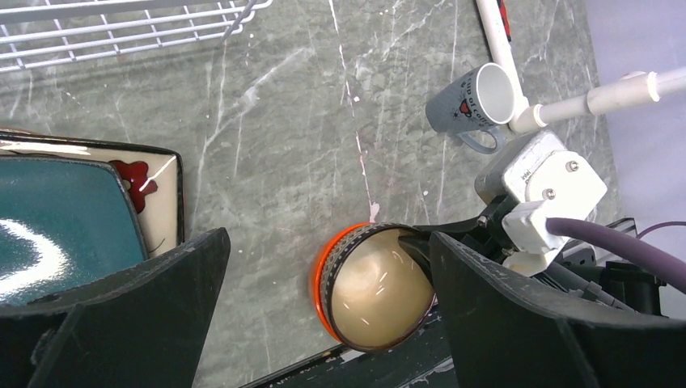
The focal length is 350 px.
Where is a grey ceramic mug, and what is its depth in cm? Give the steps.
Pixel: (472, 105)
Opposite edges: (452, 132), (513, 91)
Apparent span = √((513 - 452)² + (132 - 91)²) = 73 px
Physical span ≈ 8.1 cm
Distance = focal length · physical span / apparent span = 350 · 8.1 / 73 = 38.8 cm
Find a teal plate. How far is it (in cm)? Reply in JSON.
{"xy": [69, 228], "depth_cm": 21.7}
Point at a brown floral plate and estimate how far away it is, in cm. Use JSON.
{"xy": [149, 167], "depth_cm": 25.5}
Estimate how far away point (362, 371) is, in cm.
36.7
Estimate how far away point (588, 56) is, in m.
0.679
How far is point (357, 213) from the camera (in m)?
0.383
